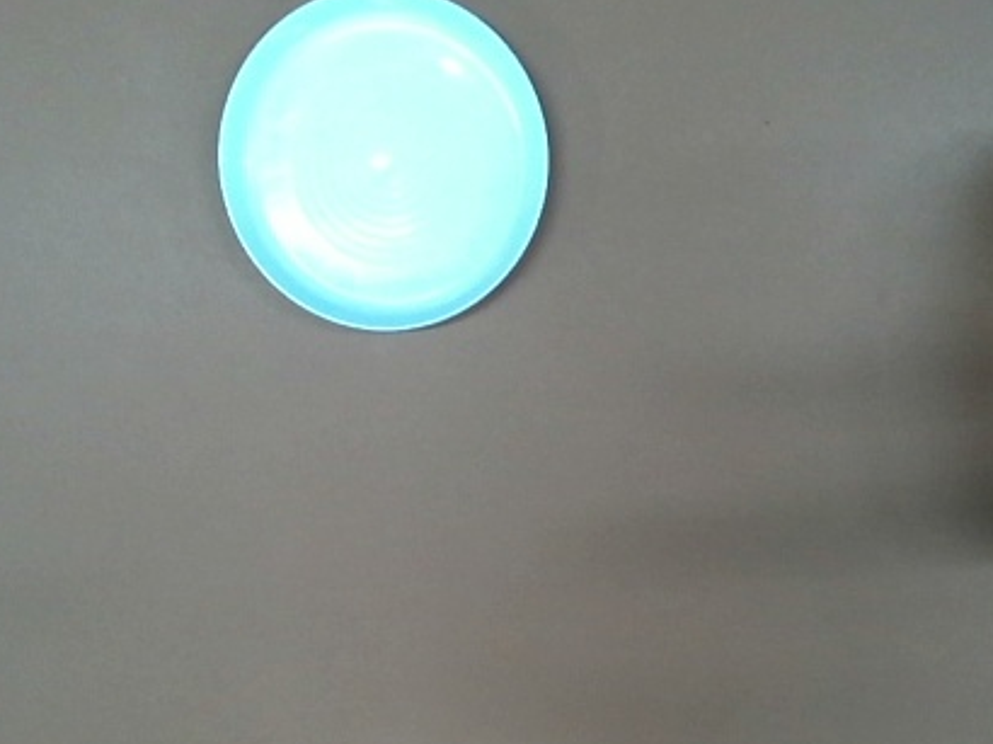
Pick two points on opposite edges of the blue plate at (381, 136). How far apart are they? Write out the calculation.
True size ≈ 18.6 cm
Edge pixels: (219, 157), (548, 157)
Size in pixels = 548 − 219 = 329 px
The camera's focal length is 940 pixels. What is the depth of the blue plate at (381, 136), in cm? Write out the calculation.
Distance from the camera = focal length × true size ÷ size in pixels = 940 × 18.6 ÷ 329 = 53.1 cm
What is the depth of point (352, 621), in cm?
59.5
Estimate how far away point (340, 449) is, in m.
0.574
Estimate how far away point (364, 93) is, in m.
0.530
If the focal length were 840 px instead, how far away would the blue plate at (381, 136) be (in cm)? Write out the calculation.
Distance from the camera = focal length × true size ÷ size in pixels = 840 × 18.6 ÷ 329 = 47.5 cm
